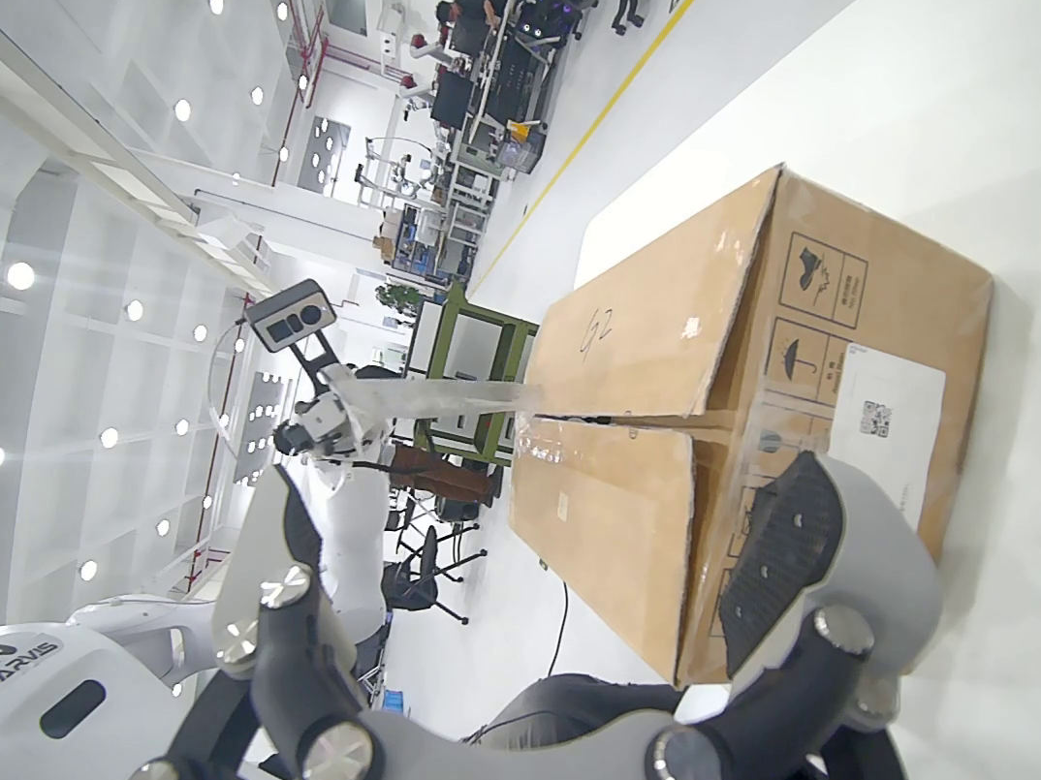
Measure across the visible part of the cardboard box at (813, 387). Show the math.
True size: about 33.8 cm
Edges: (540, 555), (990, 279)
Apparent size = sqrt((990 - 540)^2 + (555 - 279)^2) = 528 px
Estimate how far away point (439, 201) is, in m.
5.48
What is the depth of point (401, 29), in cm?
524.7
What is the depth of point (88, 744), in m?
0.33
